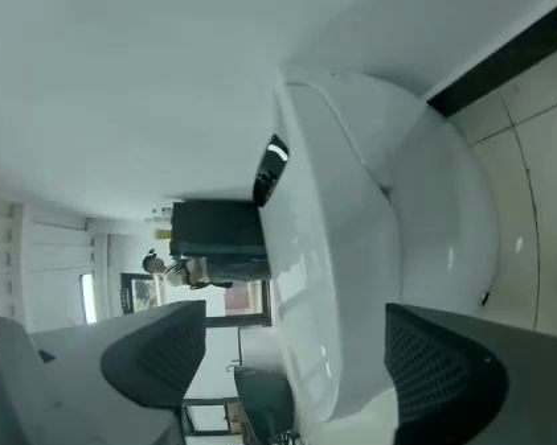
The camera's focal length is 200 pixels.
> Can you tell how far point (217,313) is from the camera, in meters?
3.28 meters
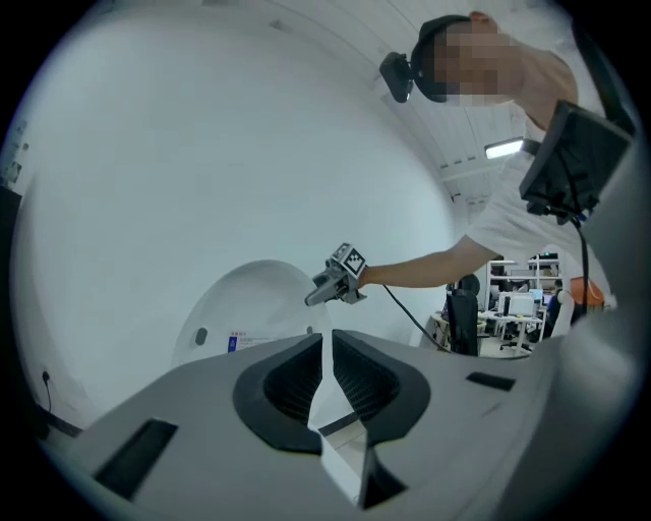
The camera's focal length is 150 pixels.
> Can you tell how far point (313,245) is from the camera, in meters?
0.62 meters
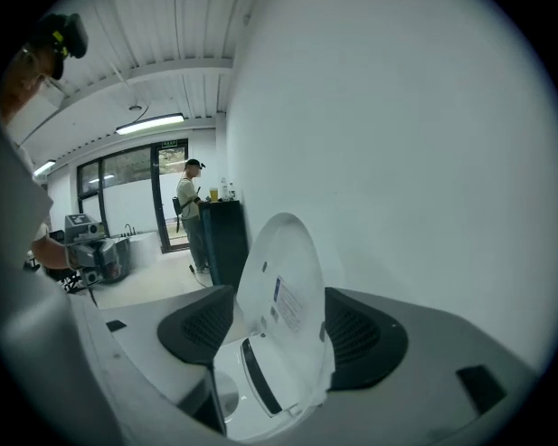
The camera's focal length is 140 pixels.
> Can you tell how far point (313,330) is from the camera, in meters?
0.23 meters
